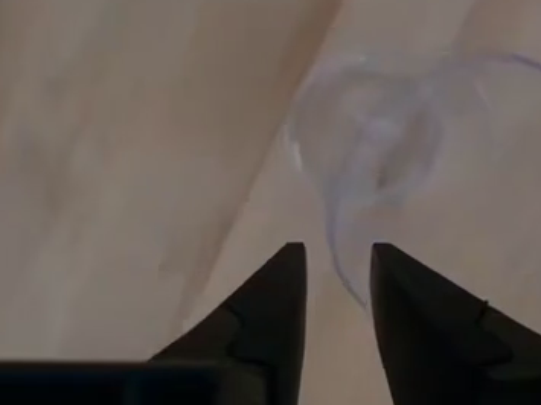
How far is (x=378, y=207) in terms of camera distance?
21.4 centimetres

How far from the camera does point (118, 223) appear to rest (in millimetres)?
203

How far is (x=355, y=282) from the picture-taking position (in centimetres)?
22.7

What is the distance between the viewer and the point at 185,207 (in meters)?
0.203

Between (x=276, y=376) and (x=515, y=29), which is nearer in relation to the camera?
(x=276, y=376)

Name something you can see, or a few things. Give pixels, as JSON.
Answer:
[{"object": "small clear cup", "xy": [415, 157]}]

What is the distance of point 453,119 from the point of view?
20.3 cm

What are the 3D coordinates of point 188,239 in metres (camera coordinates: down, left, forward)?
(0.015, 0.034, 0.209)

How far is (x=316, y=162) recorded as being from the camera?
20.3 cm

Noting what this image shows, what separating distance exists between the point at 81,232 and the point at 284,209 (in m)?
0.082

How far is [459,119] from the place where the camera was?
0.203 meters

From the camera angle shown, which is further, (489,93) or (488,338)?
(489,93)

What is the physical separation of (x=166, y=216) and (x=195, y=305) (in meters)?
0.044

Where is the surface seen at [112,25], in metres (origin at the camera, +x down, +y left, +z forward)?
(-0.063, 0.056, 0.175)

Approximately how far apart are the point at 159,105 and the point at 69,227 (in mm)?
62

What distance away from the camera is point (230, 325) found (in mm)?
69

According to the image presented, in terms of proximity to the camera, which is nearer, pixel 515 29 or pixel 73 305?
pixel 515 29
